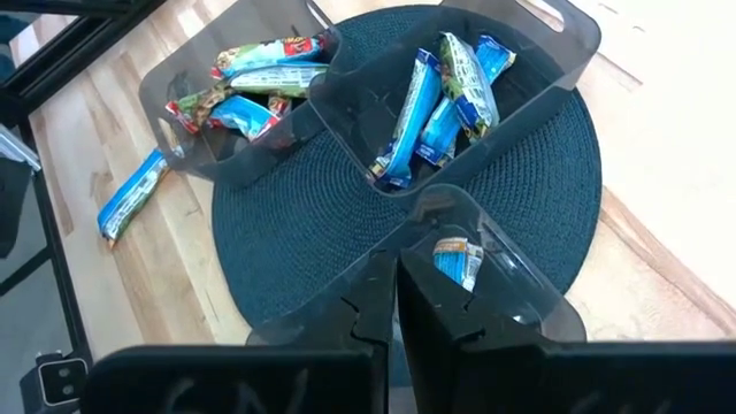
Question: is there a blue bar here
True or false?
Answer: True

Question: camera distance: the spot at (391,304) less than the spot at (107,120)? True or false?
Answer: True

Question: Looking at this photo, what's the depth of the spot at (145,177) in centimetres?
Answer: Roughly 42.8 cm

